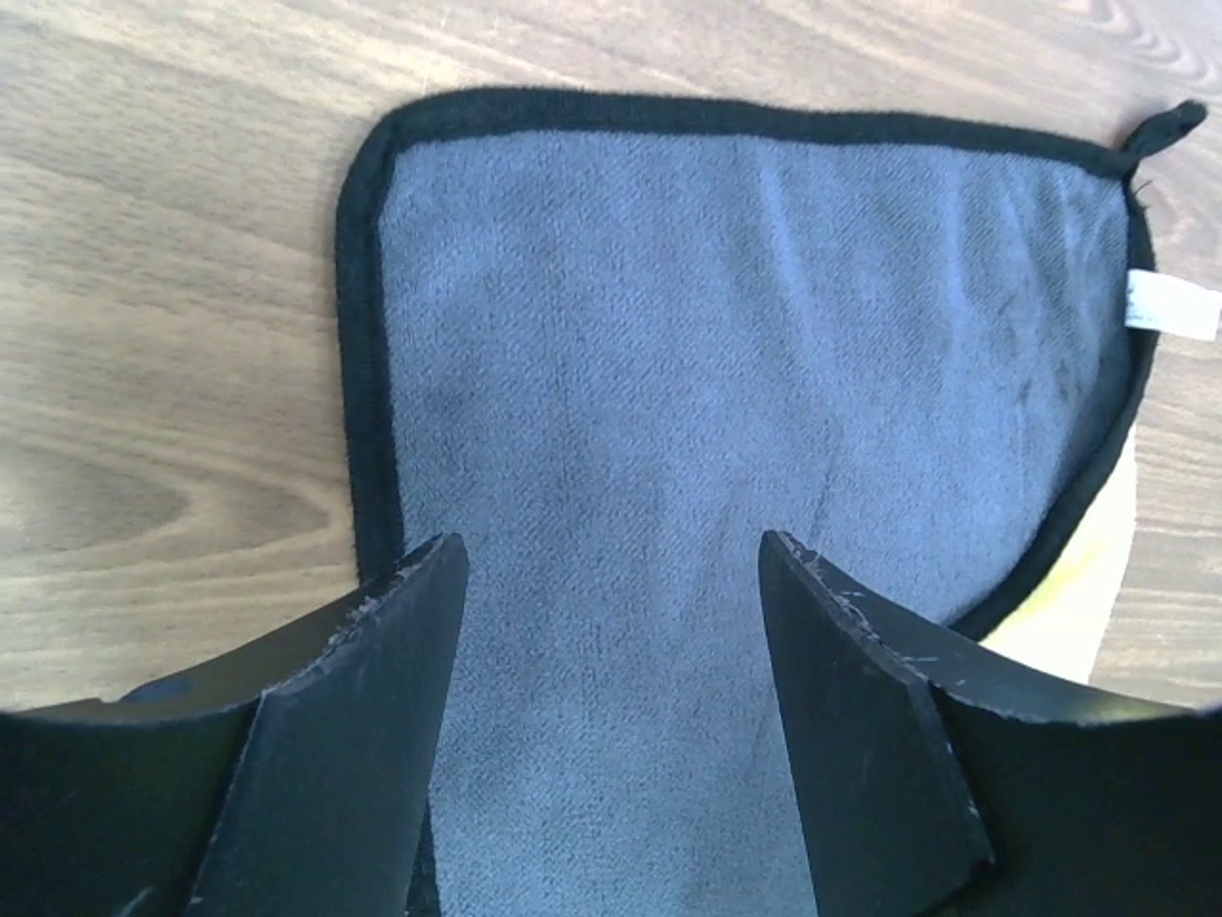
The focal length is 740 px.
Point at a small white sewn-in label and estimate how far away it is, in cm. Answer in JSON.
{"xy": [1169, 304], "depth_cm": 30.4}
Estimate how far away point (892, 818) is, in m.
0.08
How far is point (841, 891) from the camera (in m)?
0.10
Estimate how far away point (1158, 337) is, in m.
0.30
